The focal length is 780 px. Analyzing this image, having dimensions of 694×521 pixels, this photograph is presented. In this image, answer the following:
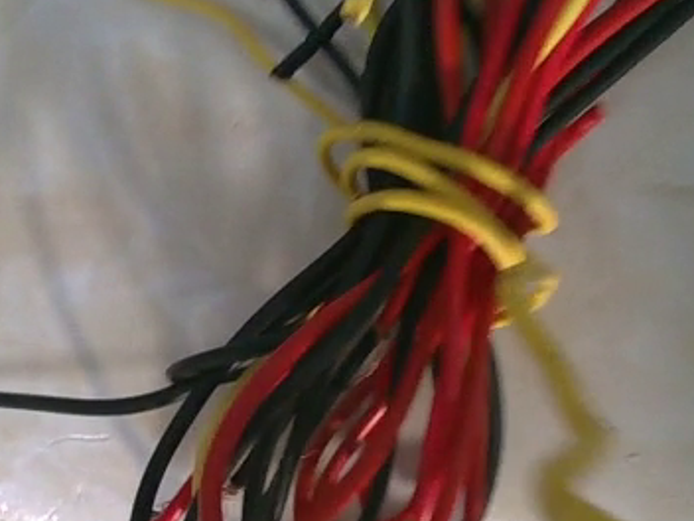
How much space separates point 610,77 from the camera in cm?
15.0

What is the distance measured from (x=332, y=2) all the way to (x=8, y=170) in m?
0.077

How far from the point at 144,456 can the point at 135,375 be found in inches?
0.69

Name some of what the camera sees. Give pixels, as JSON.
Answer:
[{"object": "cables", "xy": [371, 429]}]

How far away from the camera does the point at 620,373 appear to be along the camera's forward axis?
15.8 cm

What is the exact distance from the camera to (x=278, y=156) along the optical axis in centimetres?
16.3

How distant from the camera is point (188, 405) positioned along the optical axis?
14.7 centimetres

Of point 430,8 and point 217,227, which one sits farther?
point 217,227

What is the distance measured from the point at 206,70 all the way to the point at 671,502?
0.129m

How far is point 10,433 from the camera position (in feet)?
0.532

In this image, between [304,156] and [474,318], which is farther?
[304,156]

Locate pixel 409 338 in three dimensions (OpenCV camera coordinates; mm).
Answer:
(11, 14, 138)

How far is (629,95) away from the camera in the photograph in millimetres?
160

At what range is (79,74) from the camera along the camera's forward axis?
0.166m

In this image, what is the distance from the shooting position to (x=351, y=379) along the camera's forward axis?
0.136 meters

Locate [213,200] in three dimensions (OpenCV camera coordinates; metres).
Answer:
(-0.028, -0.012, 0.163)

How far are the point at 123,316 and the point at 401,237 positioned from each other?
0.214 ft

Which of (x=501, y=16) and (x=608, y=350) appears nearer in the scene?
(x=501, y=16)
